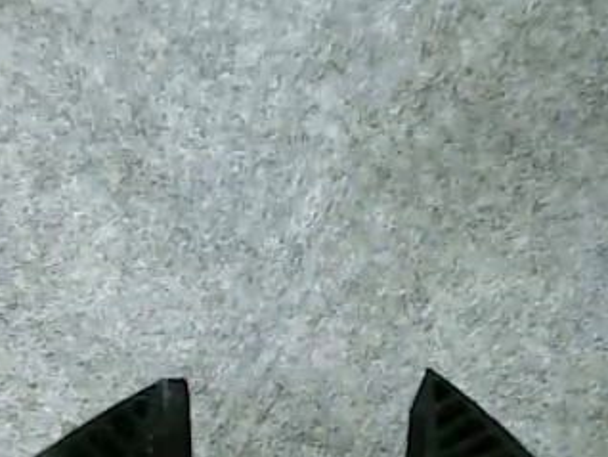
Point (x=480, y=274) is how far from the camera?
Looks like 21.2 centimetres.
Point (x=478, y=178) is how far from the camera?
Looks like 20.3 centimetres.
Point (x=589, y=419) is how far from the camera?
Looks like 23.1 centimetres.
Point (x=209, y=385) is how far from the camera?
Looks like 21.7 centimetres.
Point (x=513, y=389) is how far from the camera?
Looks like 22.5 centimetres.
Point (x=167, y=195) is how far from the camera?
Looks like 19.8 centimetres.
